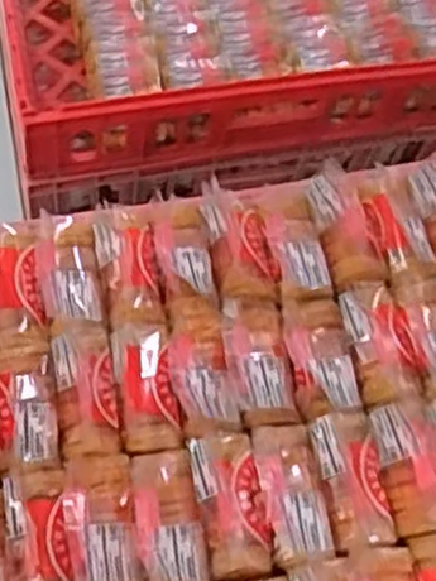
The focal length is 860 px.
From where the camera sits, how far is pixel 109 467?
58.7 cm

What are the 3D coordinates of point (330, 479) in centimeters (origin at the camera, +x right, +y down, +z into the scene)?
(7.5, 12.5, 60.5)

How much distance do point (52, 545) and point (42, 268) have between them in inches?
7.37

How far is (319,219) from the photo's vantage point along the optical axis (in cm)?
67.6

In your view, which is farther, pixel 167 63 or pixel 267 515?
pixel 167 63

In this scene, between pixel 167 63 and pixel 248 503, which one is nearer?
pixel 248 503

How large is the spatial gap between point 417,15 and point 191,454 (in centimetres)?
82.2

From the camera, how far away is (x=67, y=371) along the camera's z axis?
1.944ft

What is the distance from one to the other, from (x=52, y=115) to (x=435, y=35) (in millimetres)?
539

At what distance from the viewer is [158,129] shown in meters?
1.088

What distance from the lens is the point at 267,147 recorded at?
1.160 metres

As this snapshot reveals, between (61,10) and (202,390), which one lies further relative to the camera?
(61,10)

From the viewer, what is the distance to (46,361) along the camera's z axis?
0.591 meters

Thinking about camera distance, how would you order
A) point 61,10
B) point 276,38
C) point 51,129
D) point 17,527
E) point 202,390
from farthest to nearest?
point 61,10
point 276,38
point 51,129
point 202,390
point 17,527

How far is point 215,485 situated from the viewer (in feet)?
1.880

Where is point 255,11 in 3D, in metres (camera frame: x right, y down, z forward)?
(0.053, -0.382, 1.148)

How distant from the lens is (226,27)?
1.126 meters

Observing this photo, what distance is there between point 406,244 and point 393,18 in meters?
0.621

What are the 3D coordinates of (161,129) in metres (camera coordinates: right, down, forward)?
(-0.073, -0.208, 1.092)

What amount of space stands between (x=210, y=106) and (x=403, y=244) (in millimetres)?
454

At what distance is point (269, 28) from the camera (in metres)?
1.138

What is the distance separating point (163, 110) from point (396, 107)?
34.8 centimetres

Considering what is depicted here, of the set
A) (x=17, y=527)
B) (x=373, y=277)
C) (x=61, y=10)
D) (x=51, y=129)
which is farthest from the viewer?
(x=61, y=10)
